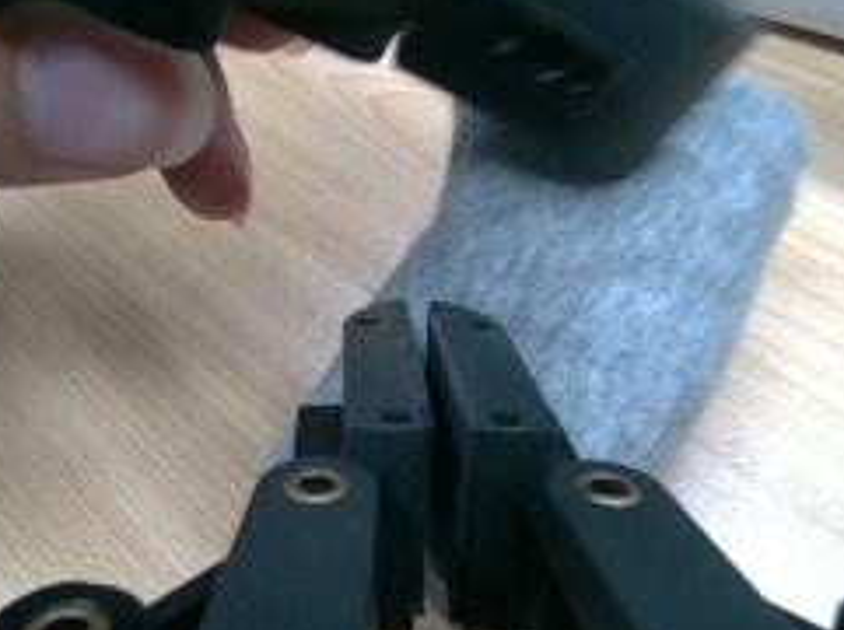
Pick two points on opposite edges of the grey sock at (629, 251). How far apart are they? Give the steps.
Real size ≈ 4.6 cm
Edges: (448, 168), (747, 305)
Size in pixels = √((747 − 448)² + (305 − 168)²) = 329 px
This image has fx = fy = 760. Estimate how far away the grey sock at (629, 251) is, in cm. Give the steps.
Depth = focal length × real size / size in pixels = 760 × 4.6 / 329 = 10.6 cm
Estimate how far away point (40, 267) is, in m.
0.164
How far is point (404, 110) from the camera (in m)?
0.181
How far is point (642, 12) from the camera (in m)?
0.084
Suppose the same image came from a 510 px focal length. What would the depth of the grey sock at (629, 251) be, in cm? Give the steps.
Depth = focal length × real size / size in pixels = 510 × 4.6 / 329 = 7.1 cm
